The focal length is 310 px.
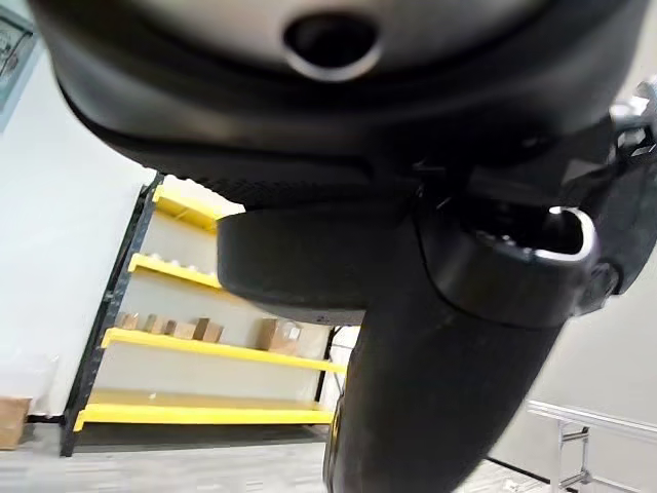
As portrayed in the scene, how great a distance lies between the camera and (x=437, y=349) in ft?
0.225

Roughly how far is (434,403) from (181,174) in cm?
8.0

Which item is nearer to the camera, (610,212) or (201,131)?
(201,131)

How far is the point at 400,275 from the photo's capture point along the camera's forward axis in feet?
0.245

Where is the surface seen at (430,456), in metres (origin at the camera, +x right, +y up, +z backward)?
(0.022, -0.048, -0.076)

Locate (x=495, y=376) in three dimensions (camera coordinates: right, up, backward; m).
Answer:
(0.033, -0.025, -0.067)

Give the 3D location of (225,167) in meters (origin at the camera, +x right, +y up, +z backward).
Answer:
(-0.025, 0.020, -0.068)

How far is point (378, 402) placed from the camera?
2.96 inches

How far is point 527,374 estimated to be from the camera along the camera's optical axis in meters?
0.068

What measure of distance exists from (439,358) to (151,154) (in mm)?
78

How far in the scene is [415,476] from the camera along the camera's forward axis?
0.256 feet

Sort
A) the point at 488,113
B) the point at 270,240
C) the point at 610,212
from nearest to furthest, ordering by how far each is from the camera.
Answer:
the point at 488,113, the point at 270,240, the point at 610,212

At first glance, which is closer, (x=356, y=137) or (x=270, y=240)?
(x=356, y=137)

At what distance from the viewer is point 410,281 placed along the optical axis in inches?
2.87

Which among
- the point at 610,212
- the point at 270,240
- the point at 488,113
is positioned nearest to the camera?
the point at 488,113

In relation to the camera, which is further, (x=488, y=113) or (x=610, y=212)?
(x=610, y=212)

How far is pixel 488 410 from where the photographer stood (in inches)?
2.70

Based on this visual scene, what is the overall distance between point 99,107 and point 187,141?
0.019 m

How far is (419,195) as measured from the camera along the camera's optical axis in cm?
7.2

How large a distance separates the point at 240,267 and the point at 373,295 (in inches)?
1.67

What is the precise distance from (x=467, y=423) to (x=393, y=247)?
0.144 ft

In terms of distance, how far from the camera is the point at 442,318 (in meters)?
0.068

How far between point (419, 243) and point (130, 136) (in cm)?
6.8
